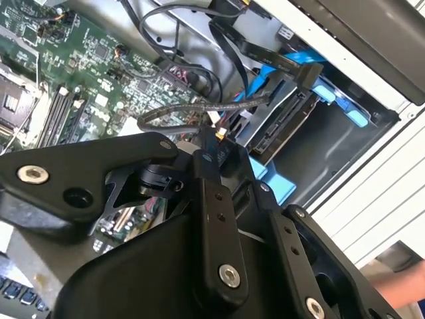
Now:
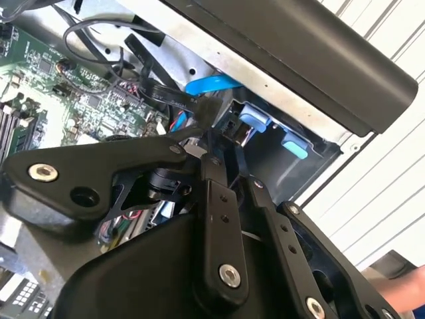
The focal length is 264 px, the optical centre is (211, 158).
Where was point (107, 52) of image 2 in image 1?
[159, 40]
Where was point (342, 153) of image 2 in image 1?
[399, 120]
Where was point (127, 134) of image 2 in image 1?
[171, 118]
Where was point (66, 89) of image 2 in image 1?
[118, 73]
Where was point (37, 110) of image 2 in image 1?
[88, 93]
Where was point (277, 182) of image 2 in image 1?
[326, 154]
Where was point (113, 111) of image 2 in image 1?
[160, 96]
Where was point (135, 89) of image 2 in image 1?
[184, 74]
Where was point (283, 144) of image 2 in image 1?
[347, 113]
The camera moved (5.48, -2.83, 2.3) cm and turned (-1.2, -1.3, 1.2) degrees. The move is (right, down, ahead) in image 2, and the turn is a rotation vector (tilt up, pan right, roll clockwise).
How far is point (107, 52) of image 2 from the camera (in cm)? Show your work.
Same point in image 1: (159, 40)
Lens distortion: small
Corrected for the turn = (159, 40) rotated by (1.2, 1.3, -1.2) degrees = (162, 35)
Disparity in x = 162 - 107 = 55 px
Pixels from centre = 162 - 211 = -49 px
Depth = (focal length * move right - pixels from centre * move ahead) / disparity = (264 * 5.48 - (-49) * 2.3) / 55 = (1446.72 - (-112.7)) / 55 = 1559.42 / 55 = 28.4 cm
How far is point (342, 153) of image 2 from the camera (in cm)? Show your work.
Same point in image 1: (399, 120)
Lens distortion: small
Corrected for the turn = (399, 120) rotated by (1.2, 1.3, -1.2) degrees = (408, 110)
Disparity in x = 408 - 342 = 66 px
Pixels from centre = 408 - 211 = 197 px
Depth = (focal length * move right - pixels from centre * move ahead) / disparity = (264 * 5.48 - 197 * 2.3) / 66 = (1446.72 - 453.1) / 66 = 993.62 / 66 = 15.1 cm
